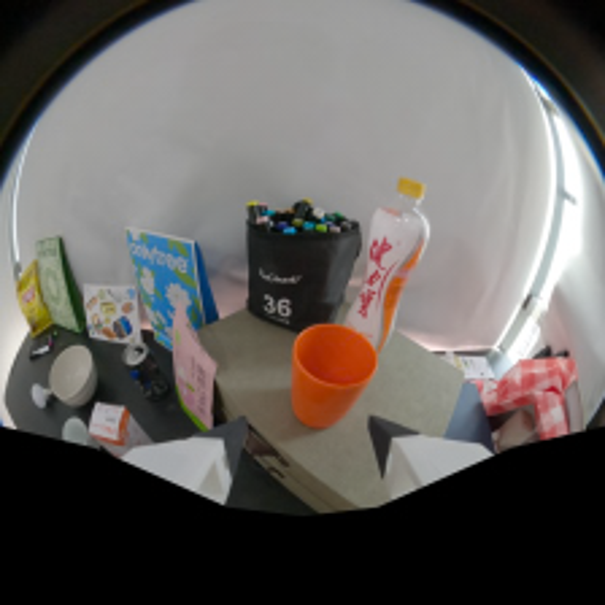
What is the Euclidean distance between the red-and-white label at (392, 271) and the plain white wall at (298, 122) in inches? A rough figure will do. Reply in plain English.
Answer: 11 in or so.
How far does the camera sit from the plain white wall at (298, 122) in inches? A rough figure will do. Reply in plain English.
Answer: It's about 11 in away.
How far does the orange plastic cup at (333, 374) lie from the point of view of this shot in inches? A rough figure will do. Reply in plain English.
Answer: Estimated at 10 in.
What's the distance to the grey-brown cardboard box at (419, 392) from the camera position in inches? A rough figure will do. Reply in plain English.
Answer: 11 in or so.
